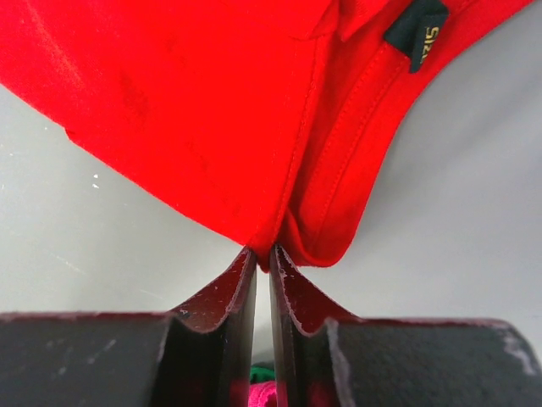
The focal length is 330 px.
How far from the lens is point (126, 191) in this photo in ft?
0.48

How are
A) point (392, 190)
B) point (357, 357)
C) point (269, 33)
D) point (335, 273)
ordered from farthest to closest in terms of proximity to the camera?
point (335, 273), point (392, 190), point (269, 33), point (357, 357)

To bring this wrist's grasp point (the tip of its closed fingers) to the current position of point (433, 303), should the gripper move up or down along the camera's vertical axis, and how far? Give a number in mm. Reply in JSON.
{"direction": "down", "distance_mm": 29}

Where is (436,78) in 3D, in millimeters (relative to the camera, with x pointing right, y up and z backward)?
(57, 44, -113)

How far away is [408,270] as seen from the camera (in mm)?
155

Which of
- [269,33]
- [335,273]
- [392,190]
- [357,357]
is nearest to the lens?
[357,357]

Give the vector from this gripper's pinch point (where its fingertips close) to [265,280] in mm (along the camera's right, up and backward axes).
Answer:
(1, -17, -18)

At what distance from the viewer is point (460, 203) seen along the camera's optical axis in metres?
0.14

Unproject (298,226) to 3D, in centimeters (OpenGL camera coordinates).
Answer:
(1.2, -0.9, -14.6)

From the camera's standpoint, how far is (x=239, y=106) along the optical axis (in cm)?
13.0

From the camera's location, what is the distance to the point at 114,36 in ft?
0.39

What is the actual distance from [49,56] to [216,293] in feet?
0.36

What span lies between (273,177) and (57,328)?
4.27 inches

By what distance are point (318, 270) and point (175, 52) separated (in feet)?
0.37

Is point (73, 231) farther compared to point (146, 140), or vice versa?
point (73, 231)

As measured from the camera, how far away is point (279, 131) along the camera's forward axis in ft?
0.43

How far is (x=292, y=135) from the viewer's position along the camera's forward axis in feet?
0.43

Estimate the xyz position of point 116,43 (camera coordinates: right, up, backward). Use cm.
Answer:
(-5.6, 5.9, -11.9)

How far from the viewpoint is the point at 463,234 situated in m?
0.14

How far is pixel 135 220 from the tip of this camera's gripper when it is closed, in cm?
6.2

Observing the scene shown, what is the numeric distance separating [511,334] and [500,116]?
0.361 feet

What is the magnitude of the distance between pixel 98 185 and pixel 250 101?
0.257 ft

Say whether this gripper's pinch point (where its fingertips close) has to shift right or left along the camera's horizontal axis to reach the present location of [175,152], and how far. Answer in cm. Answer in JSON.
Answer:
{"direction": "left", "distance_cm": 3.6}

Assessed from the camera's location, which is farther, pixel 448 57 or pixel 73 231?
pixel 73 231

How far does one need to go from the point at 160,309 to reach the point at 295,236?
97mm

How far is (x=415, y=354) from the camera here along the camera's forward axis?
0.03 m
